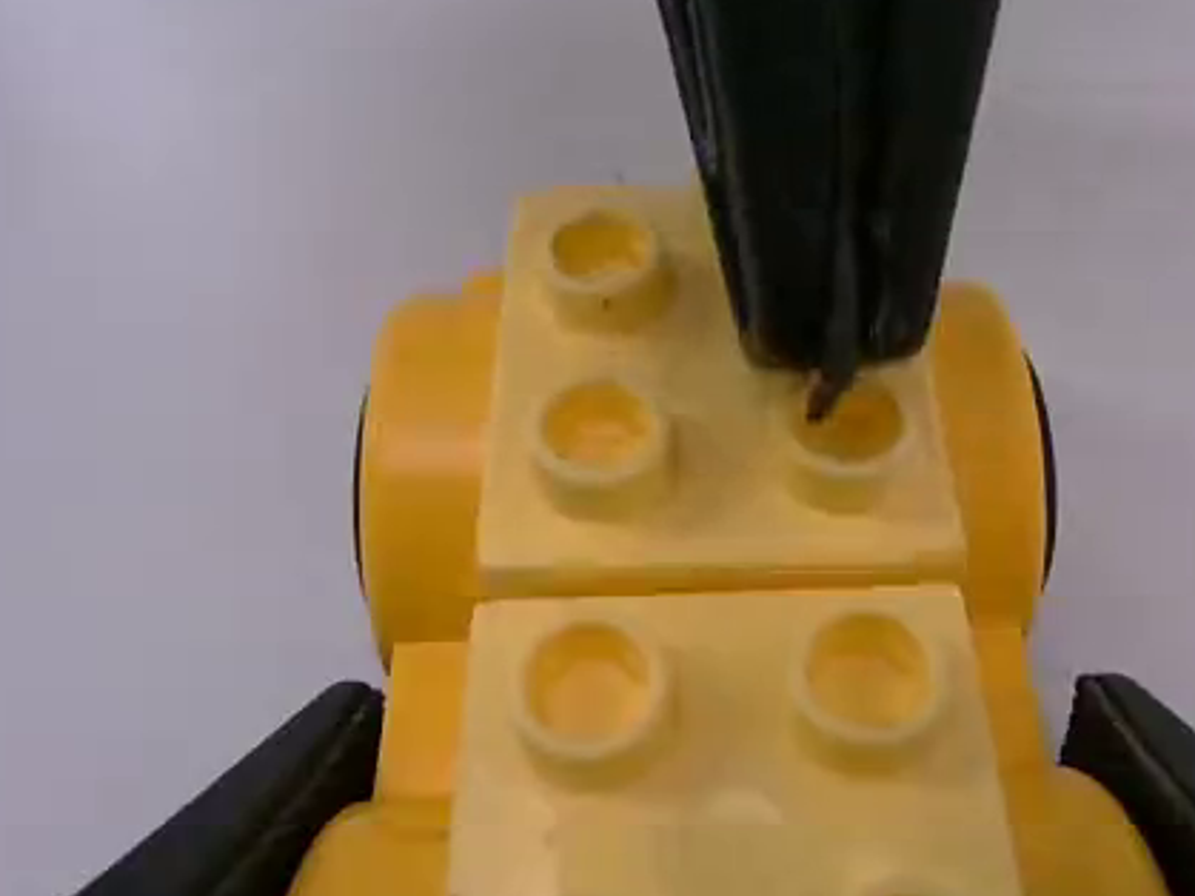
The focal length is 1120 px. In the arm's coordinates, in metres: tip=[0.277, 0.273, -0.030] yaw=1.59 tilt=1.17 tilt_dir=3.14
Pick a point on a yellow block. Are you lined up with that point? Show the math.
Yellow block: at (731, 794)
Spot straight below the gripper: (747, 746)
Gap right in the image ≈ -0.002 m
Gap up in the image ≈ -0.014 m
Image right, in the arm's axes = (cos(yaw), sin(yaw)) = (cos(1.59), sin(1.59)) = (-0.019, 1.000)
Image up, in the arm's axes = (-sin(yaw), cos(yaw)) = (-1.000, -0.019)
Move = gap right · image right + gap up · image up = -0.002 · (-0.019, 1.000) + (-0.014) · (-1.000, -0.019) = (0.014, -0.002) m
New position = tip + move = (0.277, 0.273) + (0.014, -0.002) = (0.291, 0.271) m
Length of the move = √(0.014² + (-0.002)²) = 0.014 m
Lined up (within 0.02 m)? 0.014 < 0.02, so yes
